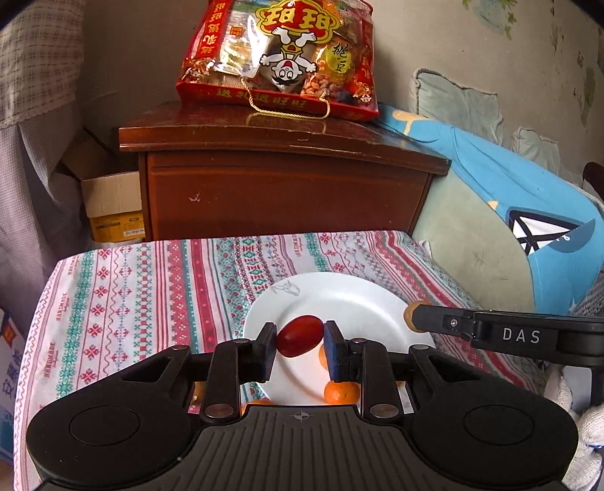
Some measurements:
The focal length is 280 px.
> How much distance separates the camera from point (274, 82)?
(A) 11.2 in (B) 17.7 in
(B)
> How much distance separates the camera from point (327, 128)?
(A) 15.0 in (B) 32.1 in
(A)
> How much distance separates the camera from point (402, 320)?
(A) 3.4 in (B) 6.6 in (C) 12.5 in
(C)
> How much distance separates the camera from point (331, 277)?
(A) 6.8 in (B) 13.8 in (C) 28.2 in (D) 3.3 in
(B)
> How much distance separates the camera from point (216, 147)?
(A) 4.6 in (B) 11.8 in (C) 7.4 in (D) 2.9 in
(B)
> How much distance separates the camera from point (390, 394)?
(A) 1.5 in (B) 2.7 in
(B)
